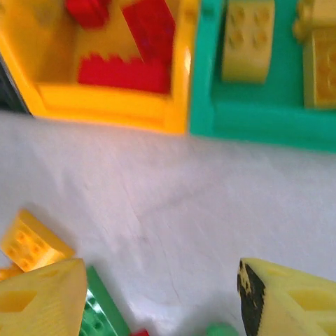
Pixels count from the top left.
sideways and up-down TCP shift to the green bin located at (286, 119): right by 8cm and up by 3cm
